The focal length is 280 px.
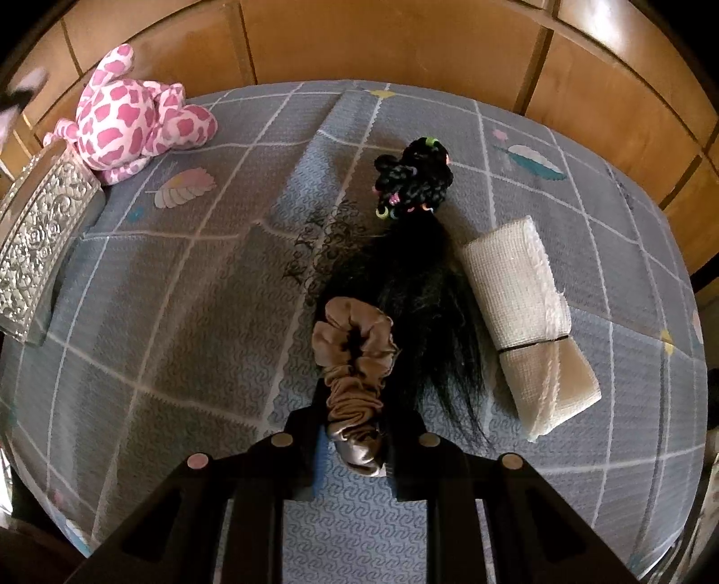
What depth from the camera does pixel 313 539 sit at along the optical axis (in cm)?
9.5

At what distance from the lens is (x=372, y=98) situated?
0.220 metres

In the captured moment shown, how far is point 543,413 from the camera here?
97mm

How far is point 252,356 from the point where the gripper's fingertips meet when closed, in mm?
53

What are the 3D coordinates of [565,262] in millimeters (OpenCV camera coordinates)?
(152, -37, 153)

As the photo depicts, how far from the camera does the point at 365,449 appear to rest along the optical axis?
8.8cm

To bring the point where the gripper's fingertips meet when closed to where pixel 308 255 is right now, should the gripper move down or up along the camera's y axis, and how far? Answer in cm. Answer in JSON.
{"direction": "up", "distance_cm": 6.9}

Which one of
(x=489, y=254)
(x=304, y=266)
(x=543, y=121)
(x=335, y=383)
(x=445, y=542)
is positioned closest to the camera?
(x=445, y=542)

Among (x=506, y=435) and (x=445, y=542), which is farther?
(x=506, y=435)

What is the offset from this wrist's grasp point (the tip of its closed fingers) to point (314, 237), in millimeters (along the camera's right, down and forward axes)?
(-24, -81, 27)

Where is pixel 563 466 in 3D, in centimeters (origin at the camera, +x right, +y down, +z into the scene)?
(11.8, 8.6, 10.3)

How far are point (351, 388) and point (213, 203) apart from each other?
0.165 m

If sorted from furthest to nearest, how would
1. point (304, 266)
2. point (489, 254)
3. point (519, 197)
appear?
1. point (519, 197)
2. point (304, 266)
3. point (489, 254)

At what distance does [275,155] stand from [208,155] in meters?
0.071

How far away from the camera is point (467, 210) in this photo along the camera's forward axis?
16.7 cm

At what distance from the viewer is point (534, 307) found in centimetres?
11.2

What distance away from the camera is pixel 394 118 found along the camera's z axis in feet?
0.680

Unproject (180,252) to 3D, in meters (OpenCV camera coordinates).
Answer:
(-0.115, -0.041, 0.156)

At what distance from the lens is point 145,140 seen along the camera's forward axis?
16.3 centimetres

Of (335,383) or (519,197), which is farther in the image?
(519,197)

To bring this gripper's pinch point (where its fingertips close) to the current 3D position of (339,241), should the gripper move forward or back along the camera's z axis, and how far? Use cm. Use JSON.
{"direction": "forward", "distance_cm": 2.6}

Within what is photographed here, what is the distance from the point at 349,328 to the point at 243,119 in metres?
0.257

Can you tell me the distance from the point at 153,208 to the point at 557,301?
287 millimetres

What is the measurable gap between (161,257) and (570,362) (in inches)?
9.86

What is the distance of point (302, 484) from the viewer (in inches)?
2.50

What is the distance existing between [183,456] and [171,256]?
126 millimetres

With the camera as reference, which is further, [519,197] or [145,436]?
[519,197]
